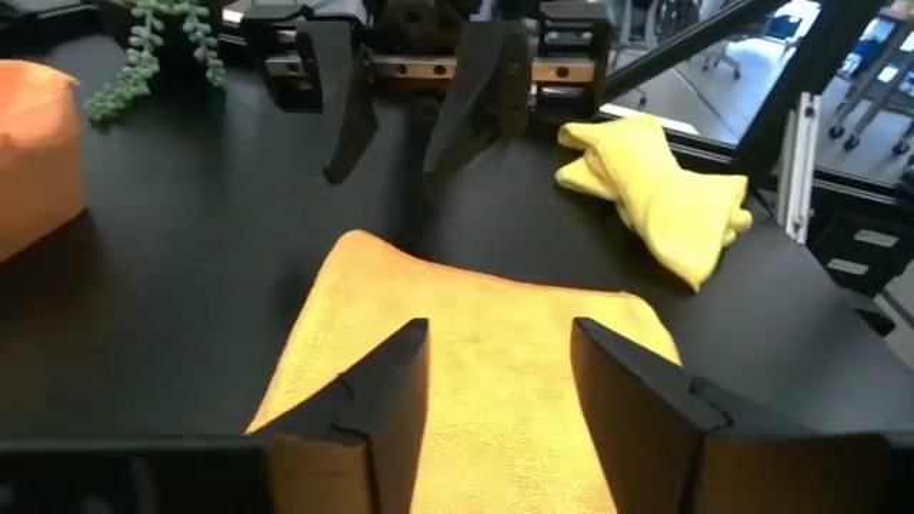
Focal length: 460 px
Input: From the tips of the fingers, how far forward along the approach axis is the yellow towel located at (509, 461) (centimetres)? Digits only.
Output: 5.9
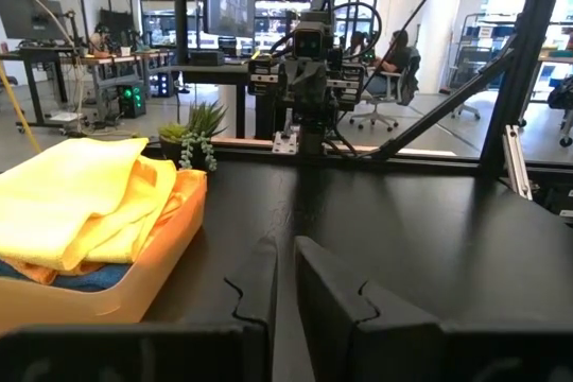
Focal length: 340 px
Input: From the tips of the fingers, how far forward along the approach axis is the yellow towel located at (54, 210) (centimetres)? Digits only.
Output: 20.2
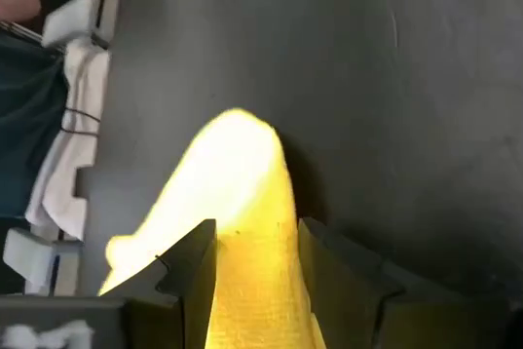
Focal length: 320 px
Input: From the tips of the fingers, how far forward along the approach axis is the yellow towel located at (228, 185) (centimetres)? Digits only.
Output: 2.1
